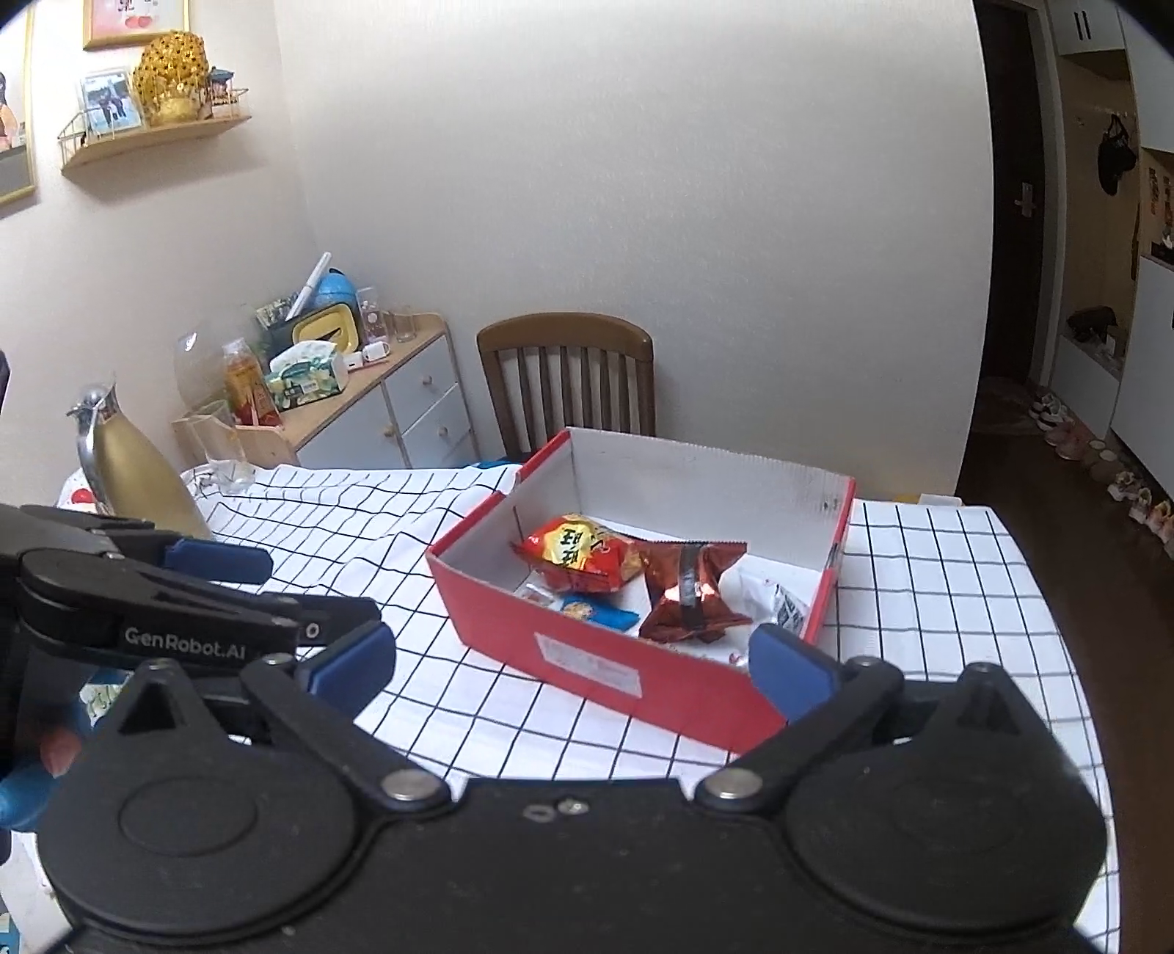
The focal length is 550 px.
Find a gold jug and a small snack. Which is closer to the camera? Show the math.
Gold jug: at (132, 478), depth: about 49.0 cm
Small snack: at (682, 574), depth: about 38.2 cm
Compare the depths: 38.2 < 49.0
Closer to the camera: small snack
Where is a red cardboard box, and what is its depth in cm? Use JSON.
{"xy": [650, 488], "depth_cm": 52.0}
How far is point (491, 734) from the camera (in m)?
0.382
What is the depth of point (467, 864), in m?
0.045
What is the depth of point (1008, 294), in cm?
200.6
